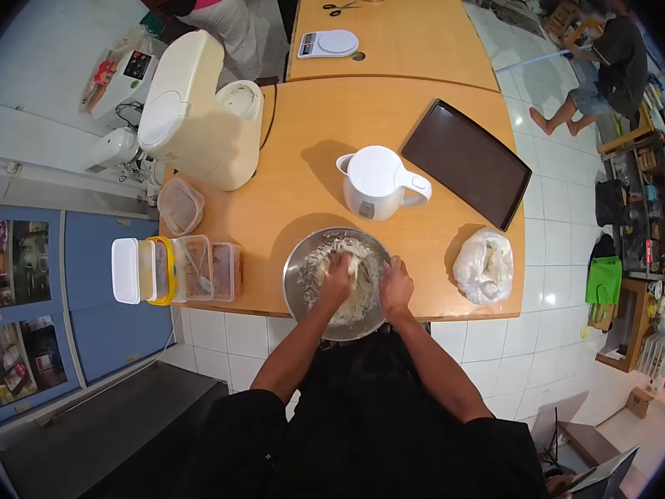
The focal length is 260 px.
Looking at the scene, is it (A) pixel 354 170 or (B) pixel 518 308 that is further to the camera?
(B) pixel 518 308

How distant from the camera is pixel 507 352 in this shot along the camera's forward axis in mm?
1241

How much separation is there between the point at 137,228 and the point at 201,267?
93.9cm

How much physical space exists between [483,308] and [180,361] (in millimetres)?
1931

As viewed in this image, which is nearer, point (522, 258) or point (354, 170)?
point (354, 170)

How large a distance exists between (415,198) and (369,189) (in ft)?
0.76

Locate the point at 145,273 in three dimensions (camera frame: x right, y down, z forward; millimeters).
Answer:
(-461, 54, 507)

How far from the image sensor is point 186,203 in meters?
0.68

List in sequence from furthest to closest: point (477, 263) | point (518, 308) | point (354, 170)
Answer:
1. point (518, 308)
2. point (477, 263)
3. point (354, 170)

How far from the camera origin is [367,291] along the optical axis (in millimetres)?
662

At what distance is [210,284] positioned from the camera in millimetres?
599

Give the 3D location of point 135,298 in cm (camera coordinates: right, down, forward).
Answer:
(-44.4, 10.7, 44.5)

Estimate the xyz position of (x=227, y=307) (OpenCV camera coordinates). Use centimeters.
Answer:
(-30.1, 16.5, 68.0)

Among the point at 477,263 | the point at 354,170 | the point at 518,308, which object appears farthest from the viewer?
the point at 518,308

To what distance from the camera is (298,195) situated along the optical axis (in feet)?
2.24

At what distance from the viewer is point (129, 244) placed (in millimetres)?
442

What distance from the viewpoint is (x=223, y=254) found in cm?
63.4

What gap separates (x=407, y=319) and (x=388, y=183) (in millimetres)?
259

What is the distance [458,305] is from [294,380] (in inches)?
18.77

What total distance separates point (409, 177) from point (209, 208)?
1.913 ft

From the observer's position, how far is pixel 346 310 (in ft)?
2.15

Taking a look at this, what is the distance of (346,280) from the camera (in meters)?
0.59
